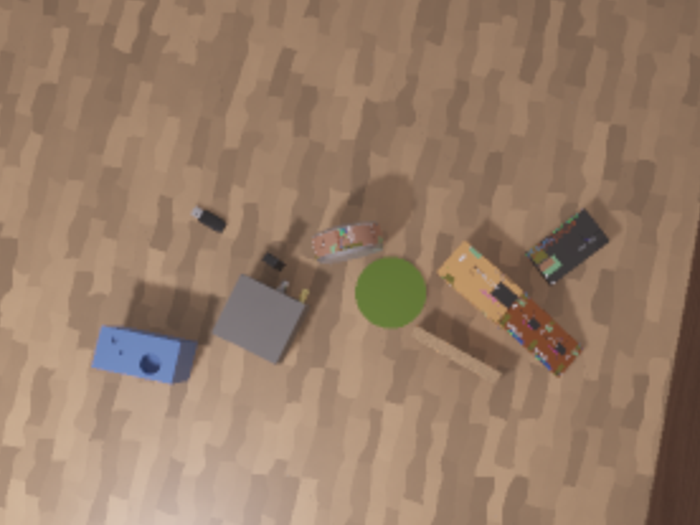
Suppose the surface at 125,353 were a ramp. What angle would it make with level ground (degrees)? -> 1 deg
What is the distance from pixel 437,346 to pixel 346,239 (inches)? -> 7 inches
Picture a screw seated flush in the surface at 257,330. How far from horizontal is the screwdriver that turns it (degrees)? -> 90 deg
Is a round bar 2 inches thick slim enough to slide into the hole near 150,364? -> Nope
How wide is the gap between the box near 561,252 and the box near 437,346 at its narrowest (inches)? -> 5 inches
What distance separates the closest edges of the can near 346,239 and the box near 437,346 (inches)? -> 4 inches
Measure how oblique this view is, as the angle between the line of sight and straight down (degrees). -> 7 deg
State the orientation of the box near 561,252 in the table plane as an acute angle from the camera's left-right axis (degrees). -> 36 deg
